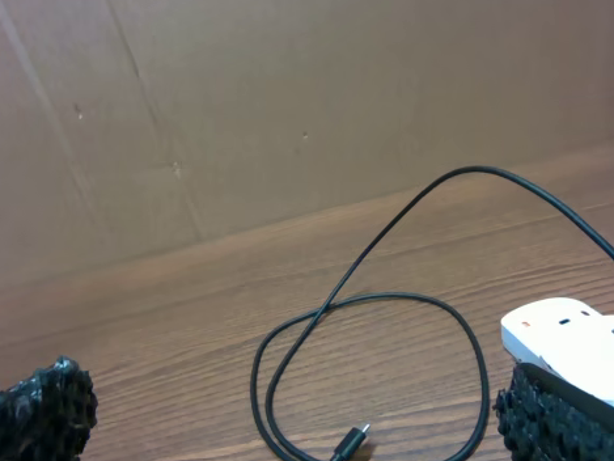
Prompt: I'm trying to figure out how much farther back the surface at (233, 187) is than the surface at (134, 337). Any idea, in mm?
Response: 160 millimeters

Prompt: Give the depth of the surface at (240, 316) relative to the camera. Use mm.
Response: 452 millimeters

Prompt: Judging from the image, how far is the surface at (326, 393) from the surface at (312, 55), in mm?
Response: 422 millimeters

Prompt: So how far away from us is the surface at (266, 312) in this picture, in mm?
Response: 448 millimeters

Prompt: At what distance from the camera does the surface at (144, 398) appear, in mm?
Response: 376 millimeters

